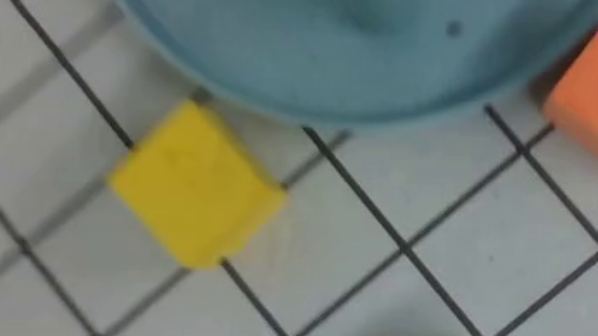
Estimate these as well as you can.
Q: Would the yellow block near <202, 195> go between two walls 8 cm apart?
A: Yes
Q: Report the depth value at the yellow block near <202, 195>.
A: 30.5 cm
